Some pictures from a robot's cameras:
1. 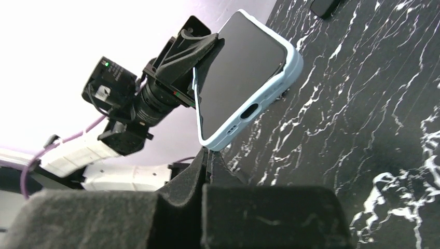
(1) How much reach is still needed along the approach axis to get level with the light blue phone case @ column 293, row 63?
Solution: 0.9 centimetres.
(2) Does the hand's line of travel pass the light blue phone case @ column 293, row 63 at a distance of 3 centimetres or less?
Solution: No.
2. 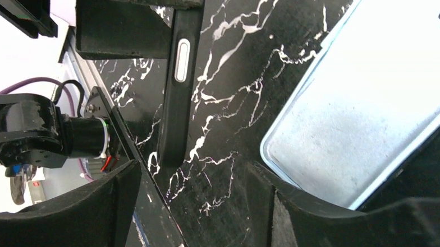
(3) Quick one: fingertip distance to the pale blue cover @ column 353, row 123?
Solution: 10.5 centimetres.
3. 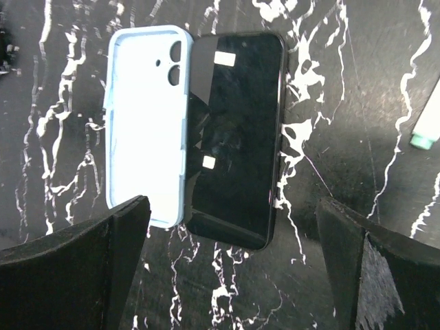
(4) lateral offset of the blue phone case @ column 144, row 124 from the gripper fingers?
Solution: 7.5 centimetres left.
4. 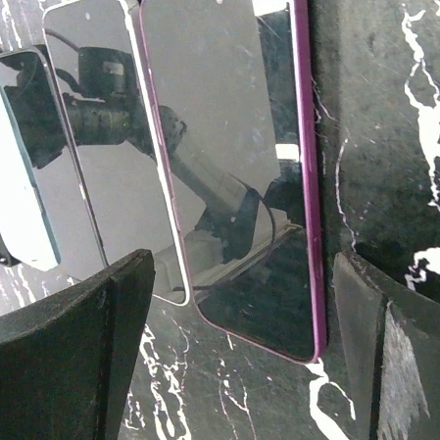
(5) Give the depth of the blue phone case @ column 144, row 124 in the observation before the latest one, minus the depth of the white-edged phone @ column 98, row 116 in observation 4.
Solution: 3.6 centimetres.
